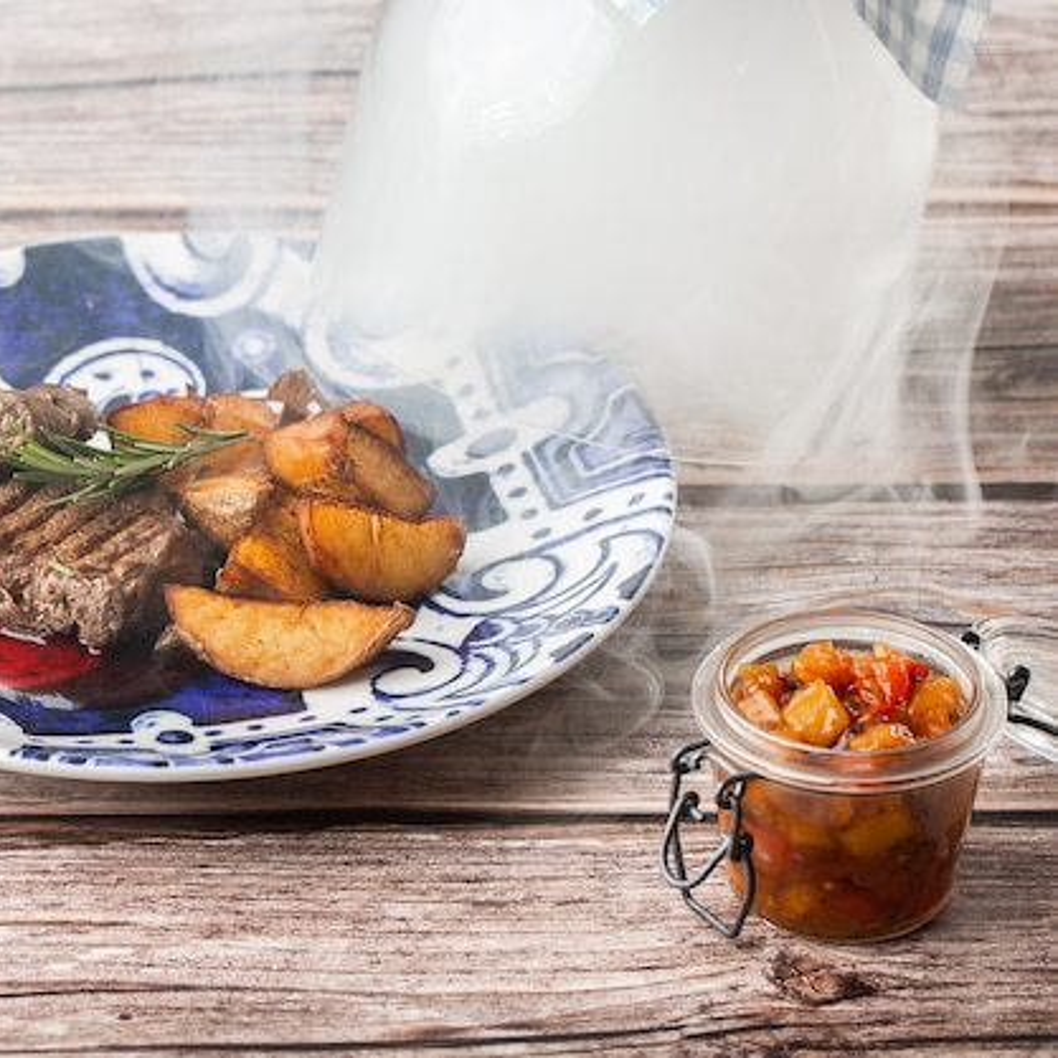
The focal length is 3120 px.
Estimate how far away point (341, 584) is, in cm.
84.6
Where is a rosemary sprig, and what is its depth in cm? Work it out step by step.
Location: (107, 460)
Edge pixels: (1, 463), (249, 435)
Size in pixels = sqrt((249 - 1)^2 + (463 - 435)^2) = 250 px
Real size: about 7.0 cm
Depth = focal length * real size / size in pixels = 3120 * 7.0 / 250 = 87.4 cm
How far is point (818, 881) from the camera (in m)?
0.740
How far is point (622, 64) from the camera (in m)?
0.825
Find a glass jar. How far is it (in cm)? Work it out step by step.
Location: (833, 797)
Edge pixels: (714, 924), (967, 648)
Size in pixels = sqrt((967 - 714)^2 + (924 - 648)^2) = 374 px
Real size: about 8.8 cm
Depth = focal length * real size / size in pixels = 3120 * 8.8 / 374 = 73.4 cm
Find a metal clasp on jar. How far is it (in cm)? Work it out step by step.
Location: (729, 835)
Edge pixels: (698, 742), (719, 932)
Size in pixels = sqrt((719 - 698)^2 + (932 - 742)^2) = 191 px
Real size: about 4.6 cm
Depth = focal length * real size / size in pixels = 3120 * 4.6 / 191 = 75.1 cm
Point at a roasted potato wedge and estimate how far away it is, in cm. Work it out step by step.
Location: (282, 635)
Edge pixels: (171, 627), (394, 638)
Size in pixels = sqrt((394 - 171)^2 + (638 - 627)^2) = 223 px
Real size: about 5.8 cm
Depth = focal length * real size / size in pixels = 3120 * 5.8 / 223 = 81.1 cm
